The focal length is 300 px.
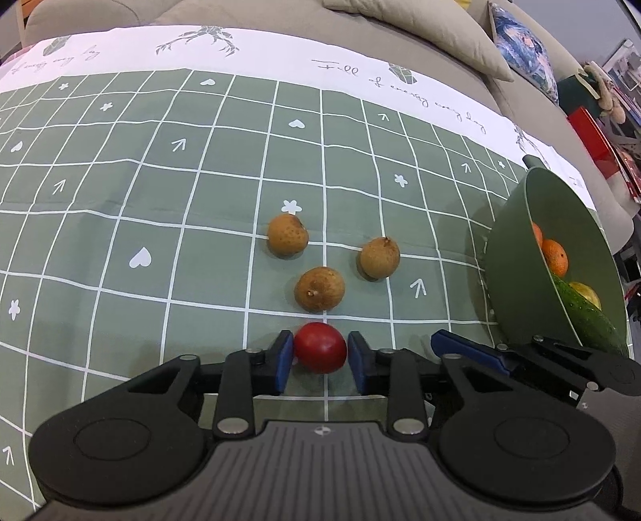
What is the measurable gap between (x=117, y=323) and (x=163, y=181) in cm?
10.3

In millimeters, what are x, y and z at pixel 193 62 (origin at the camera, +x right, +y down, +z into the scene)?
(-146, -232, 256)

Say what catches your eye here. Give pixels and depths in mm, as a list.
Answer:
- small red fruit (321,348): 139 mm

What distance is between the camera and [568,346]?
0.411ft

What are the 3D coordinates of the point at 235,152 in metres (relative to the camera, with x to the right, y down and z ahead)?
(-0.067, -0.090, 0.213)

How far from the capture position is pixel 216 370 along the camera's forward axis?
0.096 metres

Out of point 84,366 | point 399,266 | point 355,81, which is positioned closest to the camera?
point 84,366

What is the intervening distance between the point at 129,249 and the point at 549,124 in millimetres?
931

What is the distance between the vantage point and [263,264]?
0.602ft

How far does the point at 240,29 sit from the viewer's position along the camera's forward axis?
31.5cm

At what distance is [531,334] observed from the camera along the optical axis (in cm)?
17.3

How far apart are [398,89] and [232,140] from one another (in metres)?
0.252

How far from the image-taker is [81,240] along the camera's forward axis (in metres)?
0.150

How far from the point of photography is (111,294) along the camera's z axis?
14.6 centimetres

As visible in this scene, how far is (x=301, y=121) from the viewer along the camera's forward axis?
0.823ft

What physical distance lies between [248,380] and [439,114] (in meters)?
0.397

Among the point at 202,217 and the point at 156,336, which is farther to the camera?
the point at 202,217

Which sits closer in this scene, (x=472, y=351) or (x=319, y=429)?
(x=319, y=429)
